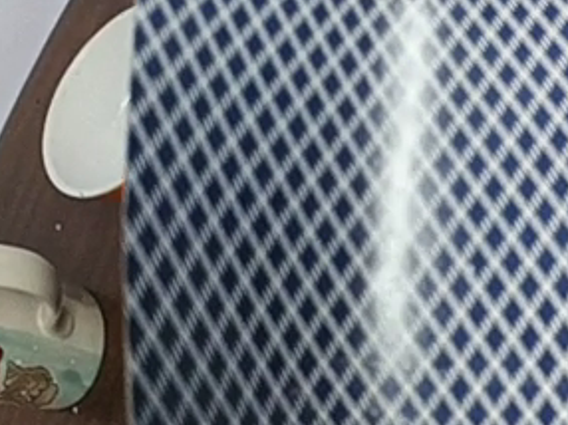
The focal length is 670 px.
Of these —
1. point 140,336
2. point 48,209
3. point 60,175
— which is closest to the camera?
point 140,336

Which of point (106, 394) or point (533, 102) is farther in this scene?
point (106, 394)

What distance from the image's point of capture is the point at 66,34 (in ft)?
1.689

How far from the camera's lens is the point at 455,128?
0.259 feet

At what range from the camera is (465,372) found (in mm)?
72

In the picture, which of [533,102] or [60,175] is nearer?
[533,102]

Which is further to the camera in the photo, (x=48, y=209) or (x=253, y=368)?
(x=48, y=209)

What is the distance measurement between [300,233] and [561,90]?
3.7cm

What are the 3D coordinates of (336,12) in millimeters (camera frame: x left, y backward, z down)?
(-6, -80, -25)

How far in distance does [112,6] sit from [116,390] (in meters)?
0.291

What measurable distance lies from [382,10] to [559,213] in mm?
34

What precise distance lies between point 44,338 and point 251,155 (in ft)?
0.936

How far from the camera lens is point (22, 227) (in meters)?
0.449

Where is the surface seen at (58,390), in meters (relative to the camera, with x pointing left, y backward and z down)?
(0.125, -0.344, 0.093)

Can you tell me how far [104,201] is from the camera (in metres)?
0.408

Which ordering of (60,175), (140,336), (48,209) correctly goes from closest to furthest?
(140,336), (60,175), (48,209)

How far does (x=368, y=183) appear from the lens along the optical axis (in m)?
0.078

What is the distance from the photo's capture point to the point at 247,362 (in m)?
0.073

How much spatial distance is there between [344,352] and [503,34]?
0.044 m

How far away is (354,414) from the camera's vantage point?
0.073 meters

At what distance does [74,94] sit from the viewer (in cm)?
37.9

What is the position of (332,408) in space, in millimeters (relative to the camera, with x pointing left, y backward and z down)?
(-5, -73, 22)
